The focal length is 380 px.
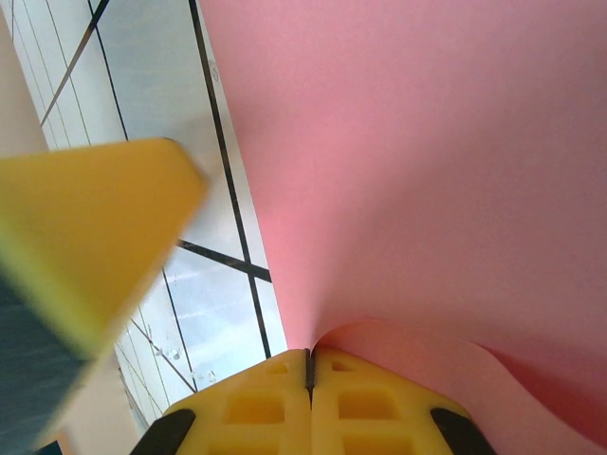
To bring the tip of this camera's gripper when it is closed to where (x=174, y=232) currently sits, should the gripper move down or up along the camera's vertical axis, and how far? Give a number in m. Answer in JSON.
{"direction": "up", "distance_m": 0.034}

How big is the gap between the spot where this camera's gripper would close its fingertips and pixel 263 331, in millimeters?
31

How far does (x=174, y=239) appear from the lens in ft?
0.23

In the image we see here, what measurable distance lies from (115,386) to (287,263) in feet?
2.17

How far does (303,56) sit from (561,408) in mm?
69

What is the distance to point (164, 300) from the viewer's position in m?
0.22

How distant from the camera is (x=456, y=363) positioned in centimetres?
6.1

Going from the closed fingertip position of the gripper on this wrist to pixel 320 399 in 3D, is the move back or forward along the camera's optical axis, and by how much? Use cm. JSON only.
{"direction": "back", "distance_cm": 2.7}

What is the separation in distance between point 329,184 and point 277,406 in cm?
4.3

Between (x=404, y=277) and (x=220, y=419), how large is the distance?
39mm

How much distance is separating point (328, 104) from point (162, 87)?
8.3 cm

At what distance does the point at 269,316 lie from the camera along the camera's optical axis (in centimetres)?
11.3

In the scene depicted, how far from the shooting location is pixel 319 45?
66 mm

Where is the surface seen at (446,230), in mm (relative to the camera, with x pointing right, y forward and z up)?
(21, 55, 0)

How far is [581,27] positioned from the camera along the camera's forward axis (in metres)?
0.04

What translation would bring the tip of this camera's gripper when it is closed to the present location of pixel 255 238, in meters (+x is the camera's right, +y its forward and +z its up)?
(-0.015, 0.013, 0.032)

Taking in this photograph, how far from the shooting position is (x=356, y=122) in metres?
0.06

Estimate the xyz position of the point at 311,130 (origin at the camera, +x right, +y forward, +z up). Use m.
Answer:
(0.002, 0.073, 0.020)

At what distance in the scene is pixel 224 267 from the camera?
12.9cm

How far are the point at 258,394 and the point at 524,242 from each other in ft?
0.17

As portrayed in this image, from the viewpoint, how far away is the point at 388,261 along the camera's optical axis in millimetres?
67

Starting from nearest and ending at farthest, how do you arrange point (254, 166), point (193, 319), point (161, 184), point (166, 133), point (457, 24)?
1. point (457, 24)
2. point (161, 184)
3. point (254, 166)
4. point (166, 133)
5. point (193, 319)

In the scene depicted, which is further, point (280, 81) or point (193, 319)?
point (193, 319)

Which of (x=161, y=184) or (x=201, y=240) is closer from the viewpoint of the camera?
(x=161, y=184)

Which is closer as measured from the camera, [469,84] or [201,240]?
[469,84]

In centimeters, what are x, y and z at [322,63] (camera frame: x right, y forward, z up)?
(0.3, 6.6, 3.0)

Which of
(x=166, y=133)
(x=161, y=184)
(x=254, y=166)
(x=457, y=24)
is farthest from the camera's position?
(x=166, y=133)
